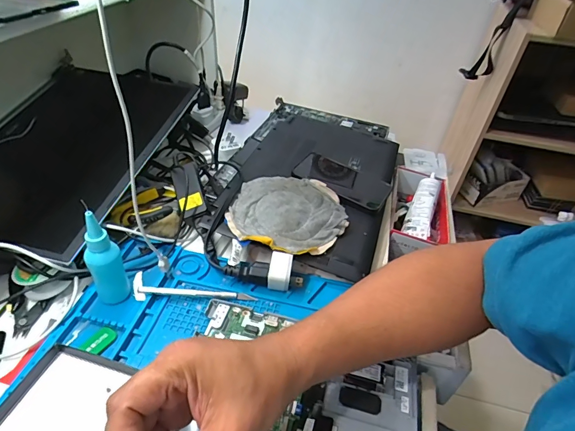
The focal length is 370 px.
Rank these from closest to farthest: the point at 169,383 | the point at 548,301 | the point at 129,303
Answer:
the point at 169,383 → the point at 548,301 → the point at 129,303

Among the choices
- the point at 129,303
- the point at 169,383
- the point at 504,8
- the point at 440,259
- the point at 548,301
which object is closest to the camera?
the point at 169,383

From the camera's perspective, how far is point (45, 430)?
319 millimetres

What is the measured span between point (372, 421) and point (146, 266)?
0.317 meters

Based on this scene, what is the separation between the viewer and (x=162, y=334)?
1.335ft

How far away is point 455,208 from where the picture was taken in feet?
3.957

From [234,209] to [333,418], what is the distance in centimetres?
28.2

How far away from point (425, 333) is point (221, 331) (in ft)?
0.695

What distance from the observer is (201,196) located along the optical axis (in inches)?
20.77

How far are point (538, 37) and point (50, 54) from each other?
3.317 feet

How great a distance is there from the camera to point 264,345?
10.96 inches

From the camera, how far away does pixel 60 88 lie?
65.5 cm

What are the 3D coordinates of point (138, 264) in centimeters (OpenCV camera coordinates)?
(-18.9, 6.3, 47.4)

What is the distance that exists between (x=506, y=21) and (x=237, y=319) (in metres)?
1.024

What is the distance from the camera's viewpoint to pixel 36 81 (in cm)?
61.3

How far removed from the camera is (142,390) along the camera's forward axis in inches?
8.66

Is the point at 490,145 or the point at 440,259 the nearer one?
the point at 440,259

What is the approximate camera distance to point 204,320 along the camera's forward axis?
423 millimetres

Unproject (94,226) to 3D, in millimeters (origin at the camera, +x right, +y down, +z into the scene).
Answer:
(-195, 11, 377)

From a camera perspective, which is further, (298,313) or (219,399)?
(298,313)

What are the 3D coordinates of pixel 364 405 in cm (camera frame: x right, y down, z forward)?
(7.4, 18.4, 36.0)

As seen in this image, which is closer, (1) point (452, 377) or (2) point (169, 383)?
(2) point (169, 383)

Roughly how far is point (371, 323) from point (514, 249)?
0.139 m
